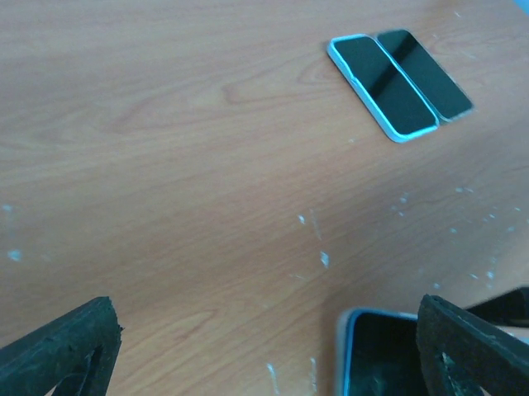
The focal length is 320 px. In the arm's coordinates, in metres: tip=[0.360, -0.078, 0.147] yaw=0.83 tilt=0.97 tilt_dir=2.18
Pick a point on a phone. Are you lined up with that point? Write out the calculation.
Phone: at (393, 101)
Going straight down, the gripper lands at: (201, 348)
Error right in the image ≈ 0.190 m
Error up in the image ≈ 0.260 m
Image right, in the arm's axes = (cos(yaw), sin(yaw)) = (cos(0.83), sin(0.83)) = (0.675, 0.738)
Image up, in the arm's axes = (-sin(yaw), cos(yaw)) = (-0.738, 0.675)
Move = error right × image right + error up × image up = 0.190 × (0.675, 0.738) + 0.260 × (-0.738, 0.675) = (-0.064, 0.316) m
New position = tip + move = (0.360, -0.078) + (-0.064, 0.316) = (0.296, 0.238) m
Length of the move = √((-0.064)² + 0.316²) = 0.322 m
Lined up (within 0.02 m)? 0.322 ≥ 0.02, so no
